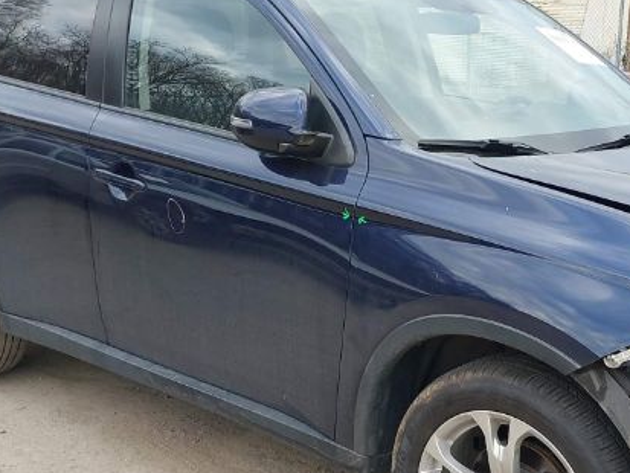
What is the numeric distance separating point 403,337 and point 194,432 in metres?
1.75

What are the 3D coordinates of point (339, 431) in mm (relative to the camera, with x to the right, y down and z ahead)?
(76, 609, 3223)

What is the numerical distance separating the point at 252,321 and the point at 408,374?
60 centimetres

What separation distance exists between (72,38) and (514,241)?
2214mm

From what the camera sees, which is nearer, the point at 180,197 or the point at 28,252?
the point at 180,197

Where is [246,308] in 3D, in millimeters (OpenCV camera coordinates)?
(-222, 239, 3433)

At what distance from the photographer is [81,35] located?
13.6 ft

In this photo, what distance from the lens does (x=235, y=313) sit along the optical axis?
347cm

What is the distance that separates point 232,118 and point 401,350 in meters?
0.93

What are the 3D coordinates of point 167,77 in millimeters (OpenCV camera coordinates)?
(-515, -560, 3790)

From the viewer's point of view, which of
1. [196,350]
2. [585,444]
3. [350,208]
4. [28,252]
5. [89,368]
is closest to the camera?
[585,444]

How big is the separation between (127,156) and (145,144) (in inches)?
4.5

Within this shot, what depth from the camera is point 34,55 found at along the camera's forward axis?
14.3 feet

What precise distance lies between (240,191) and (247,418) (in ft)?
2.54

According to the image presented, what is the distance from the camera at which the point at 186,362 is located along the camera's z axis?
3715mm

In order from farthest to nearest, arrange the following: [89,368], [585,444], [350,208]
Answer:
[89,368] > [350,208] > [585,444]

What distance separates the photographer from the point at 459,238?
111 inches

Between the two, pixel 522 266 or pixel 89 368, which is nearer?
pixel 522 266

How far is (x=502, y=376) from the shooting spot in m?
2.75

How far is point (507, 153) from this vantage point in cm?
311

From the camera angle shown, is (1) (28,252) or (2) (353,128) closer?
(2) (353,128)

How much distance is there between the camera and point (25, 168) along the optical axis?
4.24 meters

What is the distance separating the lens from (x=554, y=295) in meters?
2.59
